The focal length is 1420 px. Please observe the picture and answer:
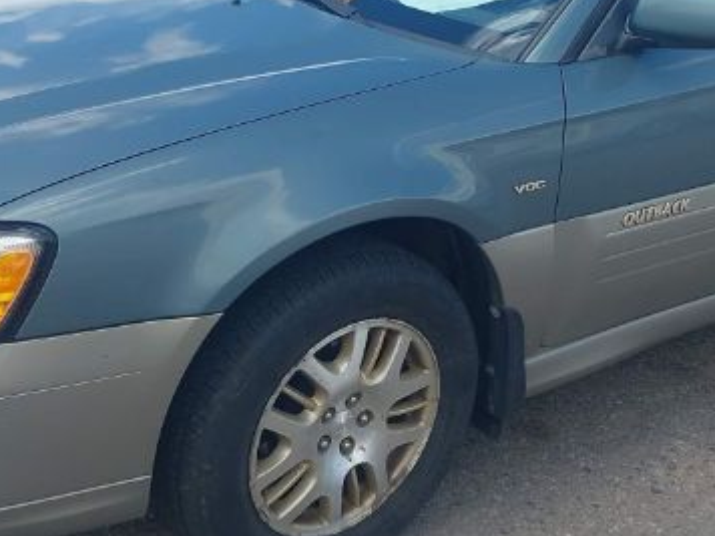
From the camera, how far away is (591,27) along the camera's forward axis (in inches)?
126

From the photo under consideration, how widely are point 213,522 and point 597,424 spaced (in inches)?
52.5

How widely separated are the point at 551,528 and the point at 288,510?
0.70 metres

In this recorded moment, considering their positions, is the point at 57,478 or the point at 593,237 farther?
the point at 593,237

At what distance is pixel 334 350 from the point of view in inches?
115

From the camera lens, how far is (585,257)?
10.7 feet

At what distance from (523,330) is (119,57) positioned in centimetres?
108

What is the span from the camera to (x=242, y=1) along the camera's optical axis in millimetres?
3377

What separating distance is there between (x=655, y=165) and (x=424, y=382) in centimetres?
77

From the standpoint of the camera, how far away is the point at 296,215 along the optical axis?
8.90ft

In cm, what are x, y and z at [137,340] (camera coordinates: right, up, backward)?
(-40, -13, -260)

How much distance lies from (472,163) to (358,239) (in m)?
0.29

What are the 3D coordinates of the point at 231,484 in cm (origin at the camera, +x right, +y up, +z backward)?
(-24, -42, -281)

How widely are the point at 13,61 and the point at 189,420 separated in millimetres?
885

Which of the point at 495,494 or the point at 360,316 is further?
the point at 495,494

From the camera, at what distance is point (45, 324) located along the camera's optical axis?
252 cm

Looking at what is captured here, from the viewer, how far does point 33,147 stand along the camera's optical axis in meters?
2.64

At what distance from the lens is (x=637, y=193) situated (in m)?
3.31

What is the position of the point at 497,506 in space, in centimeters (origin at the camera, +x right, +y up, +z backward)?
(33, -56, -339)

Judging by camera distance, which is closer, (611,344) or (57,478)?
(57,478)

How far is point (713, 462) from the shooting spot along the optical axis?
144 inches
